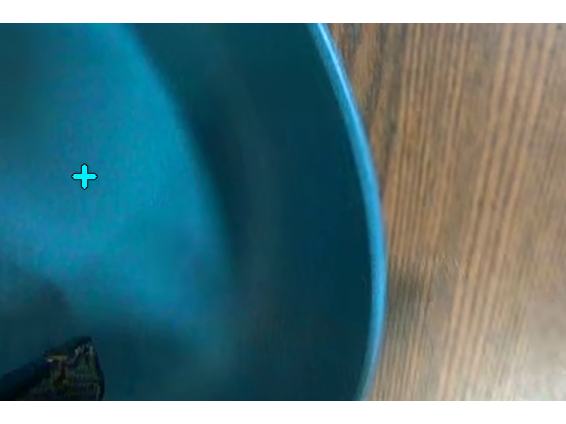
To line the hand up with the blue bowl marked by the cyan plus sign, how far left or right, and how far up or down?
Left 62 mm / up 24 mm
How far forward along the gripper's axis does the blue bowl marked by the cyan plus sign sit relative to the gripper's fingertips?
38 mm
